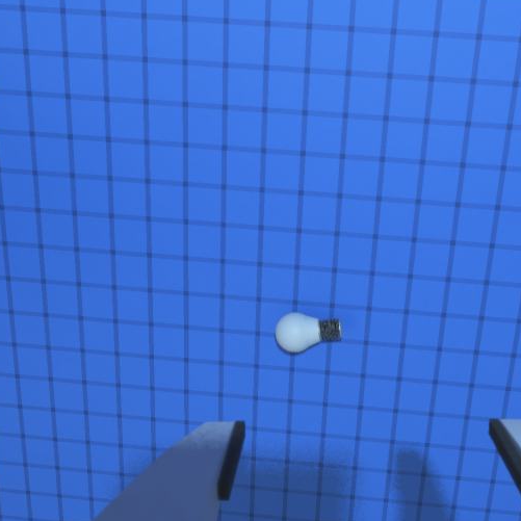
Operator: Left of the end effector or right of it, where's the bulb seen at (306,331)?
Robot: left
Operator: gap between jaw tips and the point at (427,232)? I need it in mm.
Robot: 175 mm
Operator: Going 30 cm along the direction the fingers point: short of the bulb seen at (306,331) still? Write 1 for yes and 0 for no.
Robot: 0
